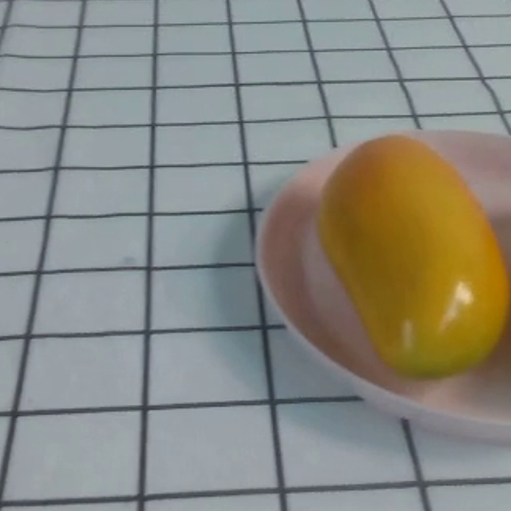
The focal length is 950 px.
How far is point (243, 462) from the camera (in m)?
0.336
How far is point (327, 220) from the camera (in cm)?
38.6
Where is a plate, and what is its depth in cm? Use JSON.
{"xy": [488, 402], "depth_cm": 35.2}
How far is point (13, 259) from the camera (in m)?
0.427
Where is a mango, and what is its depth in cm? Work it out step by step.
Position in the image: (407, 240)
Edges: (348, 291), (486, 219)
Size in pixels = sqrt((486 - 348)^2 + (291 - 219)^2) = 156 px
Actual size ≈ 6.2 cm
Distance from the camera = focal length * actual size / size in pixels = 950 * 6.2 / 156 = 37.8 cm
